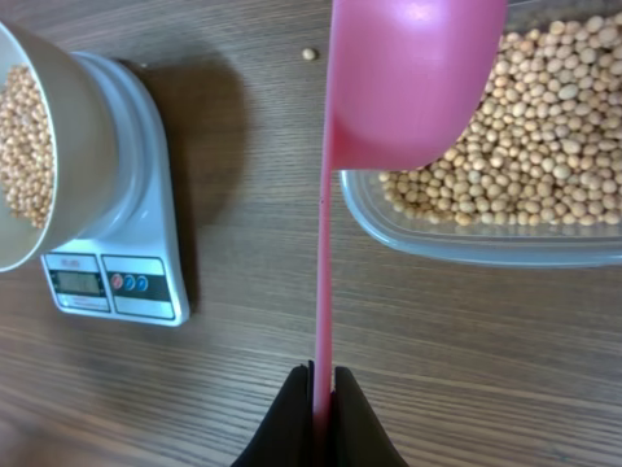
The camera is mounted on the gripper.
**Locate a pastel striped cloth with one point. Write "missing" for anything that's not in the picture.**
missing

